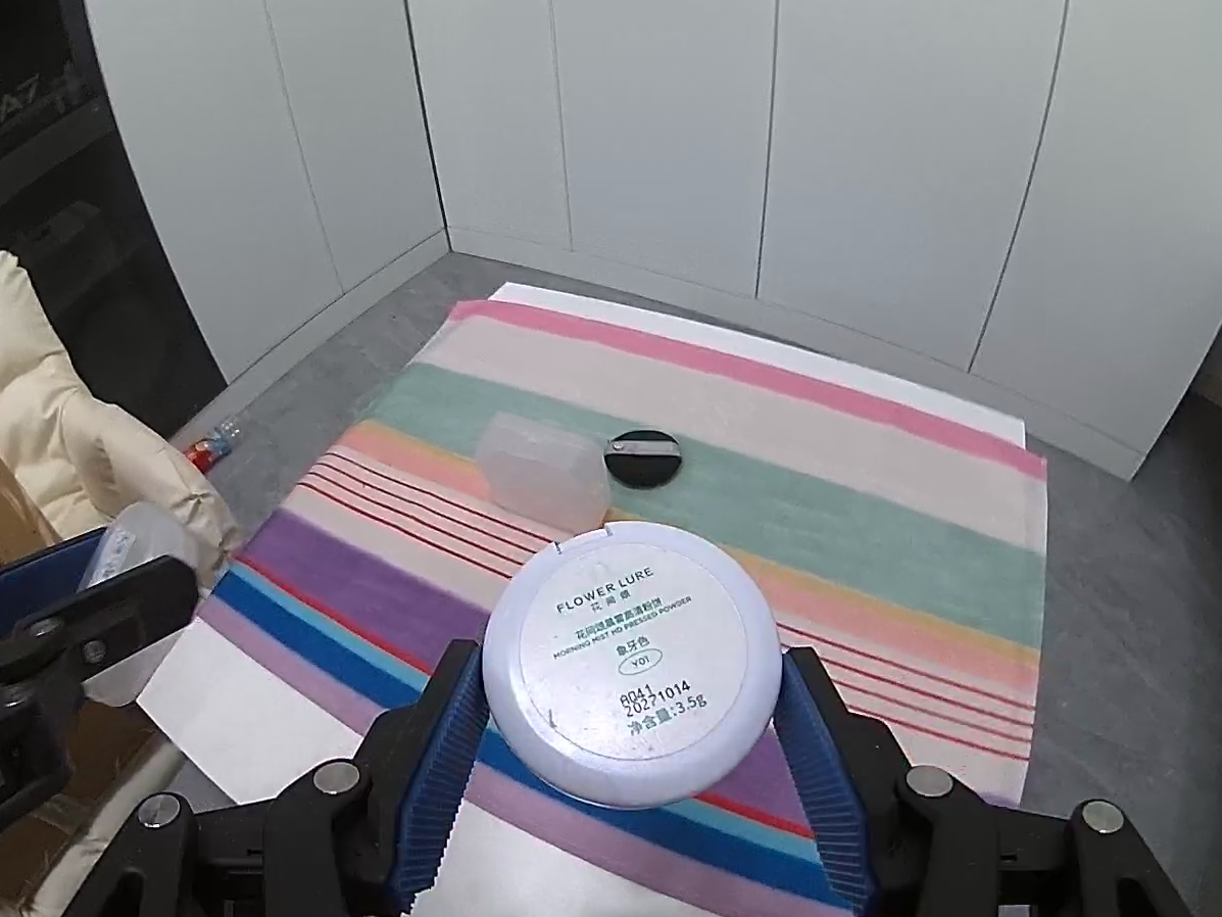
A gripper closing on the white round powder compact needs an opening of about 5.5 cm.
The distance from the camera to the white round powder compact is 11.1 cm.
